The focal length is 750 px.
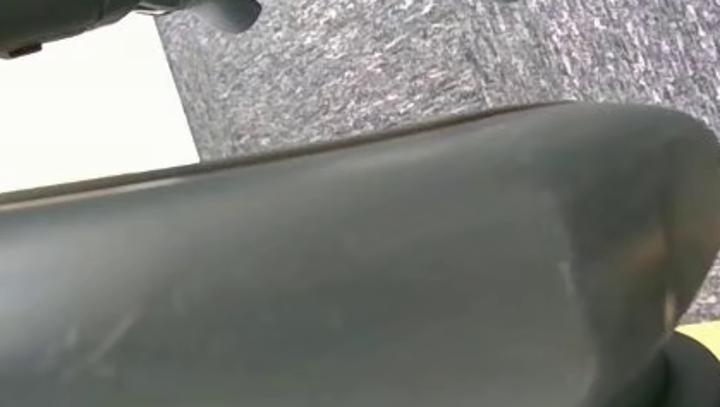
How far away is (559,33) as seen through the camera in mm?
641

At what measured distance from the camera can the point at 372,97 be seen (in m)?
0.816

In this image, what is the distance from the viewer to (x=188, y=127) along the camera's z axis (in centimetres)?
107.6

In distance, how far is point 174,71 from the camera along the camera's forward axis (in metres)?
1.092

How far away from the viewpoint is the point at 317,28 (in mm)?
851

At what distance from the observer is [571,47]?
63.6cm

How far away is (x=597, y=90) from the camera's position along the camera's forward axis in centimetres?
62.9

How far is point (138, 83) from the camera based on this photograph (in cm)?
103.9

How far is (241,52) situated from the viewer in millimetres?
967
